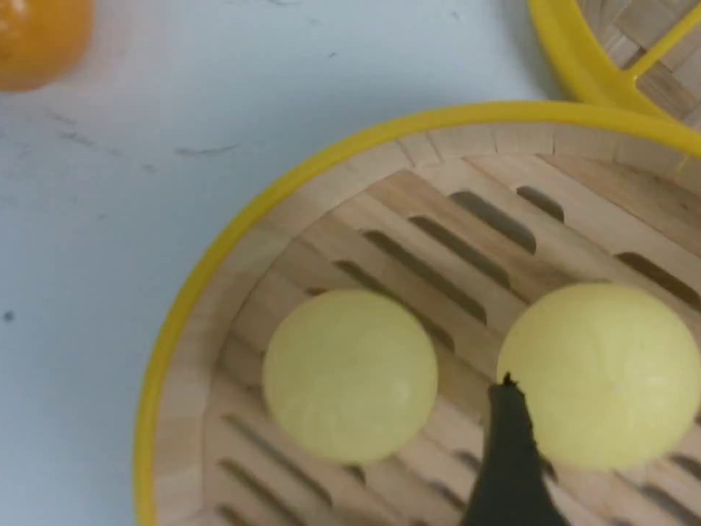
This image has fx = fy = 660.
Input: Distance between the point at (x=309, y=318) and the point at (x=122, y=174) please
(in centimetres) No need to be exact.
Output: 12 cm
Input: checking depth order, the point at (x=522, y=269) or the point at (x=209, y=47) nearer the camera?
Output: The point at (x=522, y=269)
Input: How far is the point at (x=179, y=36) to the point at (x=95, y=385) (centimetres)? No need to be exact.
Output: 14 cm
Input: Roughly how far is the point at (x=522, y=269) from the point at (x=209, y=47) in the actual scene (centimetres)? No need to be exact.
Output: 15 cm
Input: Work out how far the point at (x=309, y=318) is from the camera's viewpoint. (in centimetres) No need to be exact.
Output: 19 cm
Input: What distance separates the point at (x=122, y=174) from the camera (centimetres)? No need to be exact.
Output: 27 cm
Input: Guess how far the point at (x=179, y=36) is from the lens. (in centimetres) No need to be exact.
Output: 27 cm
